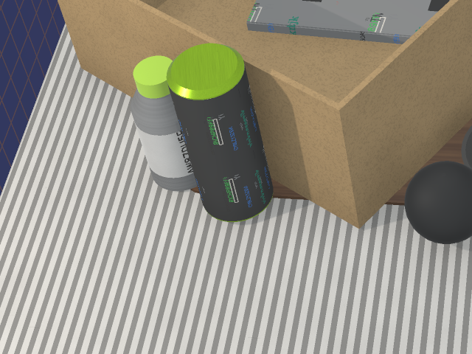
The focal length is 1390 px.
**I want to know how far the spot at 382,65 is from the camera.**
91.5 centimeters

**camera to the can seen at 220,131 distance pls**
93.2 centimeters

**camera to the bottle seen at 160,126 distance pls**
98.5 centimeters

**which one closer to camera, the spot at 84,174 or the ball seen at 441,202?**
the ball seen at 441,202

**Is the spot at 149,54 more distant from the camera than 200 centimeters?**
no

**Say the depth of the spot at 412,226.**
94.7 centimeters

**Need depth of the spot at 449,34 from the camera.**
95.6 centimeters

